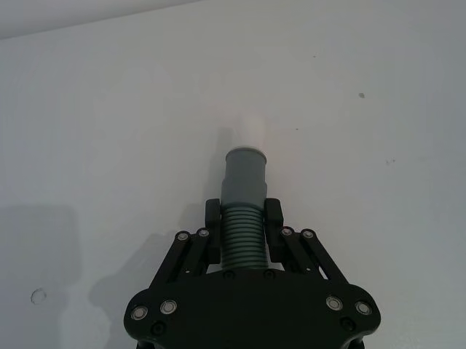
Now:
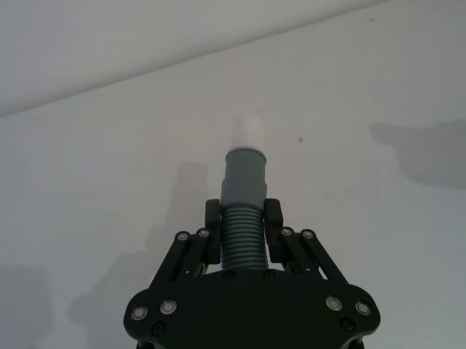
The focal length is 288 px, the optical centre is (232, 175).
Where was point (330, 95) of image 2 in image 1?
[398, 50]
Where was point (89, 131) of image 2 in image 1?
[119, 60]
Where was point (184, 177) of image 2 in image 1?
[223, 121]
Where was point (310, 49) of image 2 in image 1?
out of view
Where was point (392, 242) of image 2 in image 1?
[465, 224]
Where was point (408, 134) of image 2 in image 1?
out of view
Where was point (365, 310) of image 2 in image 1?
on the gripper
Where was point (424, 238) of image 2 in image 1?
out of view
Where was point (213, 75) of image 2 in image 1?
[263, 13]
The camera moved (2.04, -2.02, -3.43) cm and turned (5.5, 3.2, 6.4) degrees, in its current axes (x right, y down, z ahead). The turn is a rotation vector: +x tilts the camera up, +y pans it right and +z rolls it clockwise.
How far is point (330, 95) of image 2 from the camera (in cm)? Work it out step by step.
Same point in image 1: (398, 50)
Lens distortion: small
Without the rotation = (398, 50) rotated by (-5.5, -3.2, -6.4) degrees = (359, 69)
Disparity in x = 359 - 330 = 29 px
Pixels from centre = 359 - 232 = 127 px
Depth = (focal length × move right - pixels from centre × move ahead) / disparity = (288 × 2.04 - 127 × (-3.43)) / 29 = (587.52 - (-435.61)) / 29 = 1023.13 / 29 = 35.3 cm
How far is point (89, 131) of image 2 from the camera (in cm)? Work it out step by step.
Same point in image 1: (119, 60)
Lens distortion: small
Without the rotation = (119, 60) rotated by (-5.5, -3.2, -6.4) degrees = (93, 102)
Disparity in y = 102 - 131 = -29 px
Pixels from centre = 102 - 175 = -73 px
Depth = (focal length × move down - pixels from centre × move ahead) / disparity = (288 × (-2.02) - (-73) × (-3.43)) / (-29) = (-581.76 - 250.39) / (-29) = -832.15 / (-29) = 28.7 cm
